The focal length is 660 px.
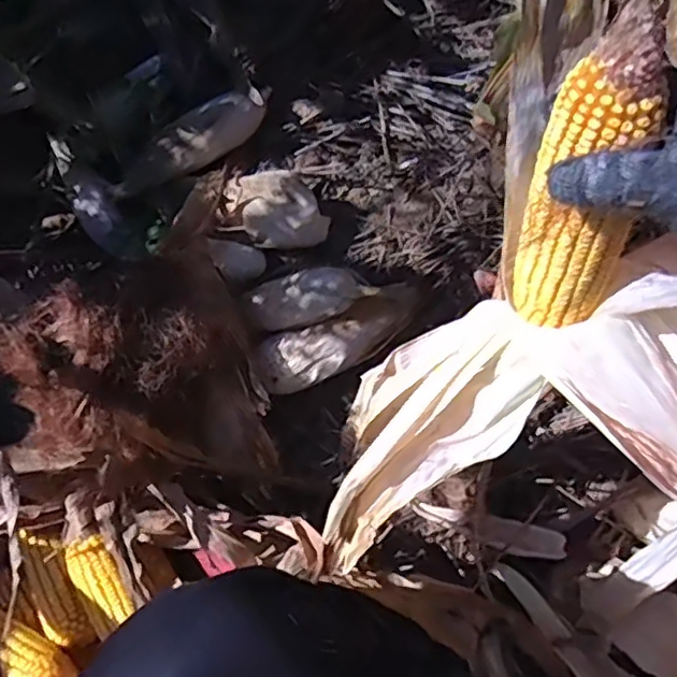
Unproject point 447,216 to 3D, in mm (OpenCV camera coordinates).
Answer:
(132, -147, 791)

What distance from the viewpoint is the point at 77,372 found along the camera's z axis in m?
0.584

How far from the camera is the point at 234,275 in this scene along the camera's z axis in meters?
0.742

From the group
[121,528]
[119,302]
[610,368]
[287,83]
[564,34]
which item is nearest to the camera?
[610,368]

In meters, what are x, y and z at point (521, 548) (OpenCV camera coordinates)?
(0.200, 0.229, 0.715)

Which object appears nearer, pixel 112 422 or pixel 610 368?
pixel 610 368

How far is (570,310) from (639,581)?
0.411 meters

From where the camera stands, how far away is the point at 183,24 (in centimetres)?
81.4

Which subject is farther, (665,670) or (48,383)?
(665,670)

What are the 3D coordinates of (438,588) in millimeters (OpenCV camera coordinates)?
(99, 247, 648)

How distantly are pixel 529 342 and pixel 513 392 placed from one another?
3.8 cm

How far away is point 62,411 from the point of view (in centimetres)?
57.9

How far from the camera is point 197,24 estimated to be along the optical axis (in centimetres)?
81.6

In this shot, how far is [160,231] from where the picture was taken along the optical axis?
69.9 centimetres

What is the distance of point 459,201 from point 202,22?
0.390 m

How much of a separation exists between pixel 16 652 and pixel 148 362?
0.982 feet

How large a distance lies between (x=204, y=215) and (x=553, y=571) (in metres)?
0.553

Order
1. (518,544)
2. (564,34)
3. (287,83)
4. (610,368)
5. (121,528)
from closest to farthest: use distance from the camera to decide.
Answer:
(610,368) → (564,34) → (121,528) → (518,544) → (287,83)

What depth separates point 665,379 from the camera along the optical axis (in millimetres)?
435

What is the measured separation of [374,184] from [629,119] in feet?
1.571

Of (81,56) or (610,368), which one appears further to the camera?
(81,56)

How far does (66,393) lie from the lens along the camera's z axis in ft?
1.913

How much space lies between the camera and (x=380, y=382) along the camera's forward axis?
0.521 meters
